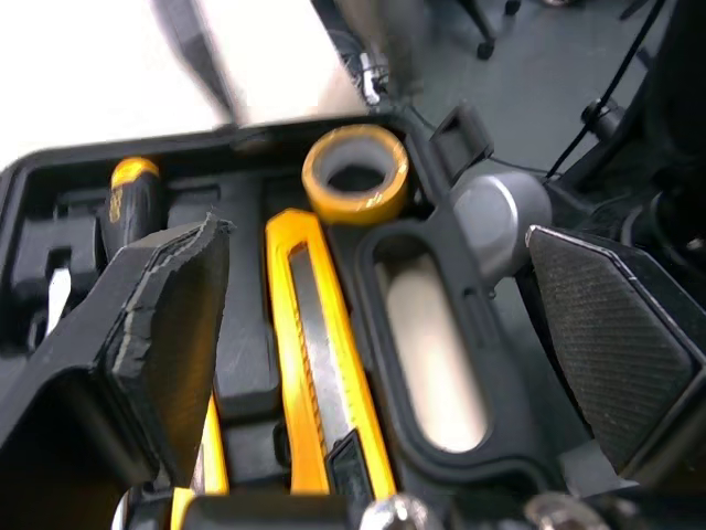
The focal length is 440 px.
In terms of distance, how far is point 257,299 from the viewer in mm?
172

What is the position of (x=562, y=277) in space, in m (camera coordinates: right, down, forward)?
(0.042, 0.003, 0.086)

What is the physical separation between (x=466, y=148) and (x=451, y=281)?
74 mm

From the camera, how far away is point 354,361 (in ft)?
0.523

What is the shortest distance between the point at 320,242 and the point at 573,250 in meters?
0.122

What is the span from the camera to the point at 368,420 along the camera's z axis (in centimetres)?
14.6

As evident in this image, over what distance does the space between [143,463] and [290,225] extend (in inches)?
5.44

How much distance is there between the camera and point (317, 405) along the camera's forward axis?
14.9 centimetres

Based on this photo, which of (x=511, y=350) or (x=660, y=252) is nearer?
(x=511, y=350)

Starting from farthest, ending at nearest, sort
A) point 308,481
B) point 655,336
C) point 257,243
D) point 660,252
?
point 660,252 > point 257,243 > point 308,481 > point 655,336

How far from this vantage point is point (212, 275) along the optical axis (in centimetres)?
8.3

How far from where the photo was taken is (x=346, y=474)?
0.136m

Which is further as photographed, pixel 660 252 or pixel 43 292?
pixel 660 252

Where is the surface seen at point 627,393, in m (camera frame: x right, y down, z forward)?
(0.043, 0.020, 0.067)

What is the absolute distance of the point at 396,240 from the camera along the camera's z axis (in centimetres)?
18.8

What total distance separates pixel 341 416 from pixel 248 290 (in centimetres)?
6.2

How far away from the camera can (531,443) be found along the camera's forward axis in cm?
13.9

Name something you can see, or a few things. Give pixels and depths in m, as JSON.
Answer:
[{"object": "knife", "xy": [314, 341], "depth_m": 0.162}, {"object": "case handle", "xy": [430, 341], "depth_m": 0.169}]
